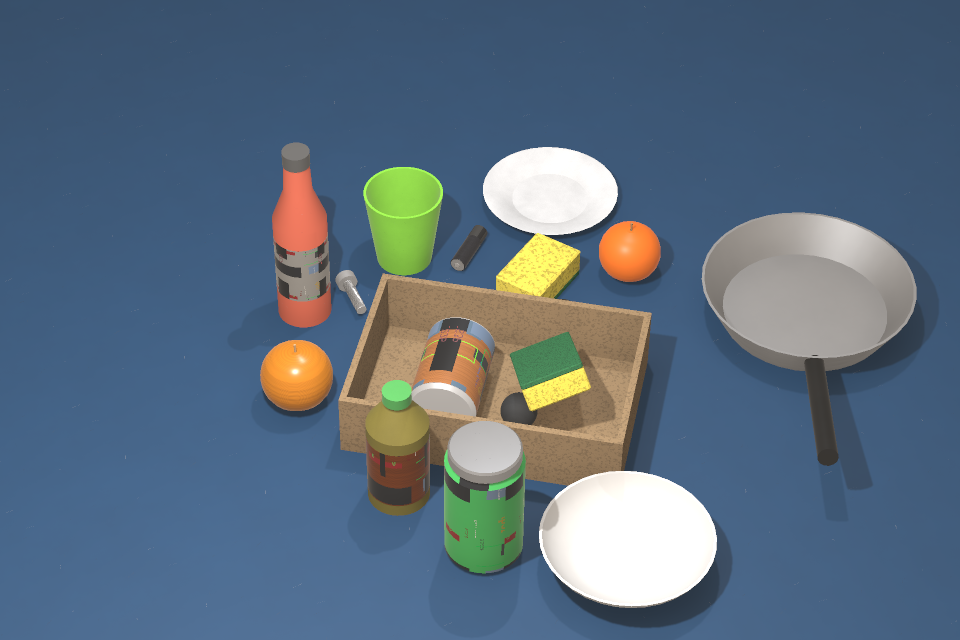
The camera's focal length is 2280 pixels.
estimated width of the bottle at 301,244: 0.06 meters.
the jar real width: 0.08 meters.
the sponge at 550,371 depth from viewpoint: 2.38 meters.
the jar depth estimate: 2.22 meters.
